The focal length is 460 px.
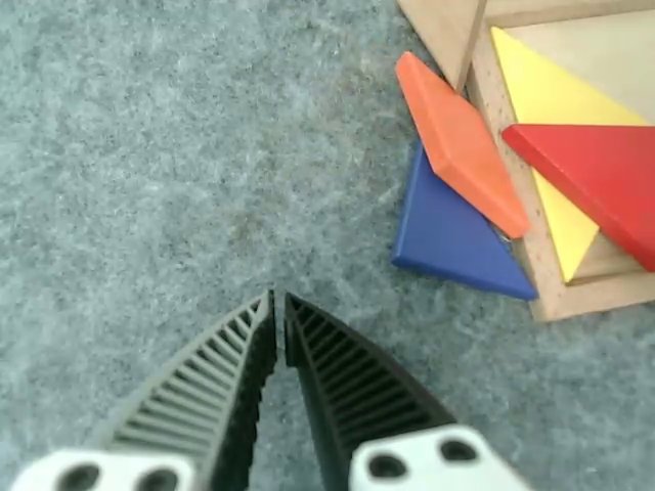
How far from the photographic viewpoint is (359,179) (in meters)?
0.148

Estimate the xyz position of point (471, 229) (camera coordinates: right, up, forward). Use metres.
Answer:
(0.048, 0.003, 0.144)

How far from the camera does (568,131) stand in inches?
5.99

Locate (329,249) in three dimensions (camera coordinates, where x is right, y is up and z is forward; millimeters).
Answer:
(4, -3, 143)

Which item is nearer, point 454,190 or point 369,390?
point 369,390

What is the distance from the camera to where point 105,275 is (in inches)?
5.40

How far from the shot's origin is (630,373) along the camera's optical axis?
148 mm

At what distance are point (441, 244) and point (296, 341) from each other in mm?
56

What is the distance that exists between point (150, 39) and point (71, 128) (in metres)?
0.039

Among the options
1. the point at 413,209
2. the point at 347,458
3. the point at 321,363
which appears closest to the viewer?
the point at 347,458

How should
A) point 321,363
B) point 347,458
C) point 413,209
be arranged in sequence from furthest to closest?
1. point 413,209
2. point 321,363
3. point 347,458

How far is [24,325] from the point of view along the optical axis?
13.2 centimetres

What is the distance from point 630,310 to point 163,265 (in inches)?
5.87

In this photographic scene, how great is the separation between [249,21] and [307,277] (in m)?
0.088

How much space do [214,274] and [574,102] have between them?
0.434 feet

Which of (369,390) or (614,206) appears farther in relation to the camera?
(614,206)

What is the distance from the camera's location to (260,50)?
15.5 cm

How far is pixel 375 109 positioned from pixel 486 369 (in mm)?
90

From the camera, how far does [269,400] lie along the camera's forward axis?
0.447ft

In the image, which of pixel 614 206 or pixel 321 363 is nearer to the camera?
pixel 321 363

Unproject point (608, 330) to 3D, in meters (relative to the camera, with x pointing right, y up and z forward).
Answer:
(0.093, -0.029, 0.150)

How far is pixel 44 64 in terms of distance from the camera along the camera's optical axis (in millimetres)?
149

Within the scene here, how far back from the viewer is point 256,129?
0.149 m
